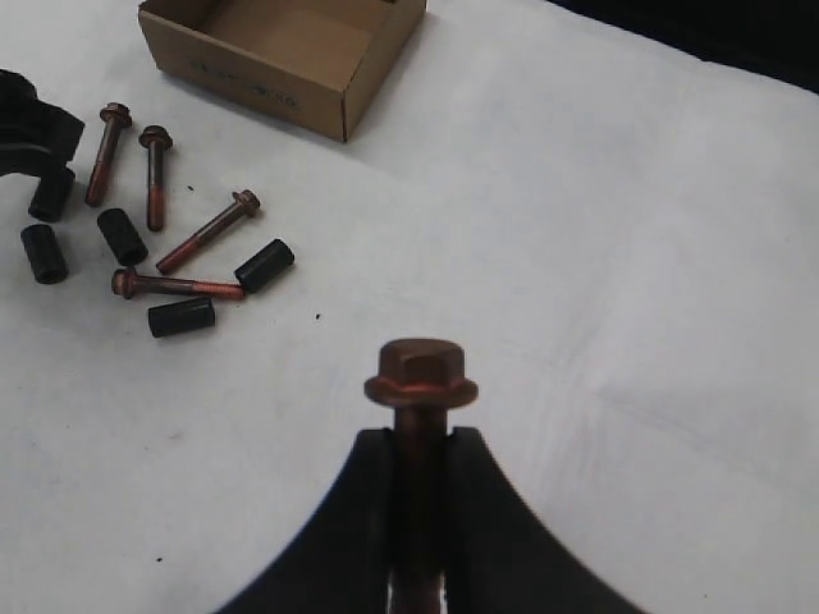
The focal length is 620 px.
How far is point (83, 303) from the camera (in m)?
0.373
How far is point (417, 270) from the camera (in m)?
0.398
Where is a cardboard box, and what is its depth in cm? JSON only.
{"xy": [314, 82], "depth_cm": 39.2}
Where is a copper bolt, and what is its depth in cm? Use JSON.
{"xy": [246, 204], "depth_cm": 39.4}
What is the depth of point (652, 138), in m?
0.453
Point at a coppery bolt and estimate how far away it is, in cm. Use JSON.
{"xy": [155, 137], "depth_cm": 41.0}
